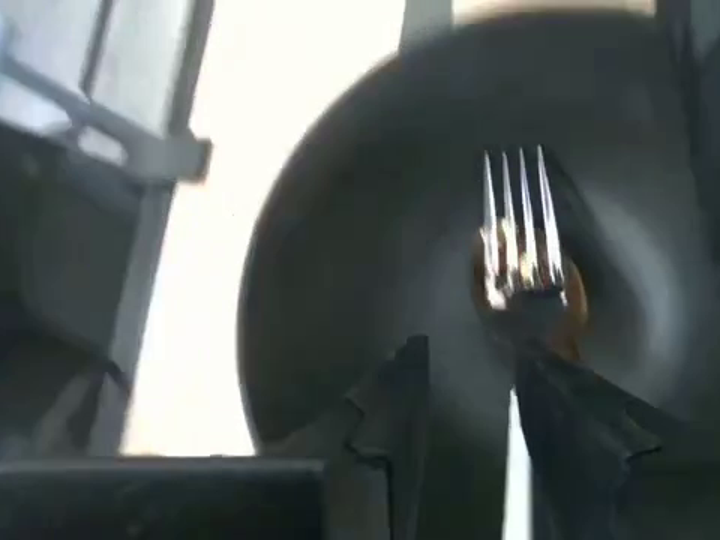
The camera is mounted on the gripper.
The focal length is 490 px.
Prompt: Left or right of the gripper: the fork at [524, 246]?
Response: Right.

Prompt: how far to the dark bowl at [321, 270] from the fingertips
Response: ~67 millimetres.

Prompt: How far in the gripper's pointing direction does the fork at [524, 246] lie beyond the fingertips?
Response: ~57 millimetres.

